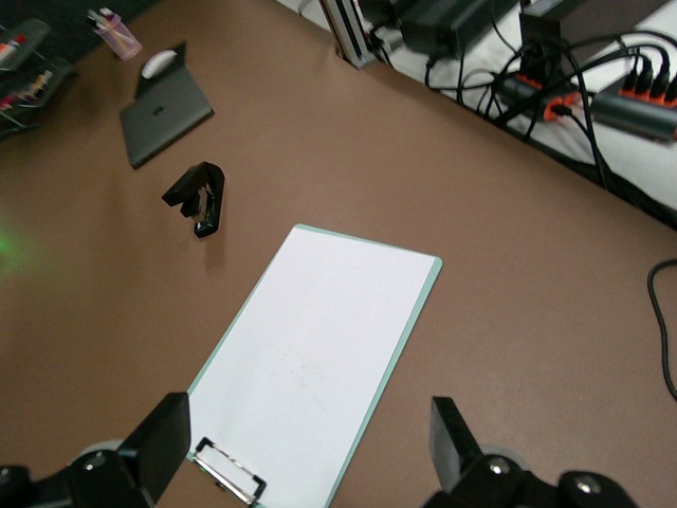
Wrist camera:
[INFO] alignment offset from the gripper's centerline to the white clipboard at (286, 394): 45 millimetres to the left / 117 millimetres down
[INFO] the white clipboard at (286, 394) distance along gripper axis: 257 millimetres
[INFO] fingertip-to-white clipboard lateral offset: 45 millimetres to the left
